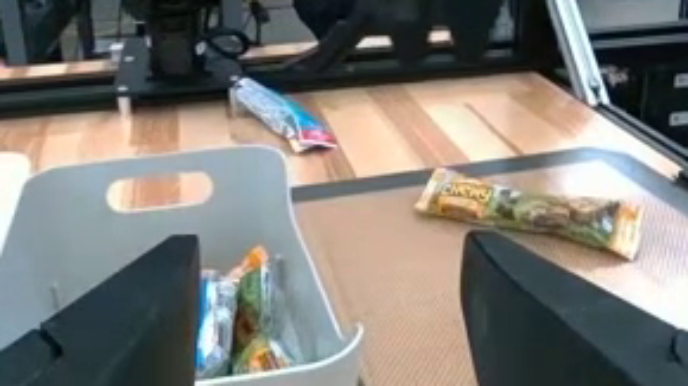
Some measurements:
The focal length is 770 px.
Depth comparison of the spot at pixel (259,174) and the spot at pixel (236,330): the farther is the spot at pixel (259,174).
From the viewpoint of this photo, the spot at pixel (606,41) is 83.2 cm away.
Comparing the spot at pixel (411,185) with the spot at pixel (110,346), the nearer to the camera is the spot at pixel (110,346).
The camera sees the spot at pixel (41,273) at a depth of 39.2 cm.
